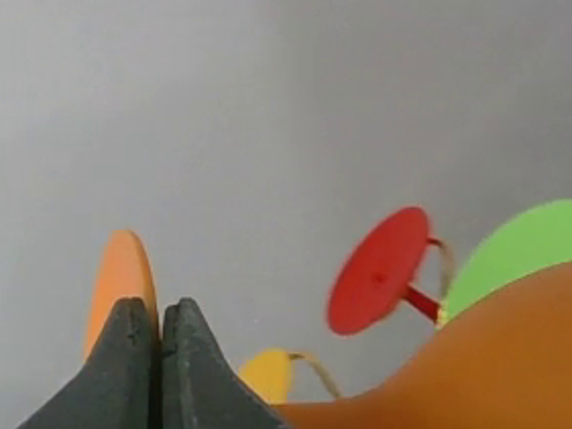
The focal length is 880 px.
1. How much farther from the camera is the surface at (x=33, y=98) than the surface at (x=53, y=405) (cm)? Just the number.
57.5
2. what is distance of the surface at (x=412, y=190) to the camera
(Unit: cm) Just the number.
71.6
3. What's the camera's distance to the surface at (x=505, y=167) (cm)? Just the number.
70.8
4. Calculate the distance from the surface at (x=505, y=167) to the surface at (x=33, y=98). (Unit: cm) Just the number.
37.1
5. Can you tell how far the surface at (x=489, y=59) is from the camera (cm)? Just the number.
66.3
6. the camera and the surface at (x=292, y=220) less than 100 centimeters apart?
Yes.
7. How far is it from the surface at (x=412, y=190) over to the surface at (x=489, y=59) (cm)? Just the number.
11.7
8. Along the viewing direction, how far away is the surface at (x=257, y=137) (cm)? Just the number.
69.0
